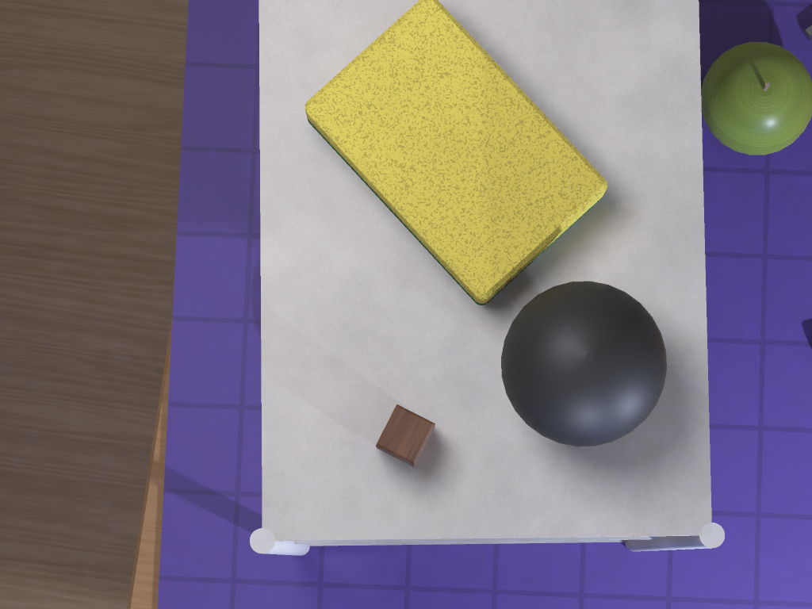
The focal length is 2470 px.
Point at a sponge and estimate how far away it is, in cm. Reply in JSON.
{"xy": [455, 150], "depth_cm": 101.0}
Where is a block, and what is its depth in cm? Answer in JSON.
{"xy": [405, 435], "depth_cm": 99.8}
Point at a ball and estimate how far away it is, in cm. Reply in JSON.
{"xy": [584, 363], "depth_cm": 96.1}
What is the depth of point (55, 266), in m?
2.106
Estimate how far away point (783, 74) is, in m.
1.345
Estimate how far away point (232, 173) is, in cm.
139.6
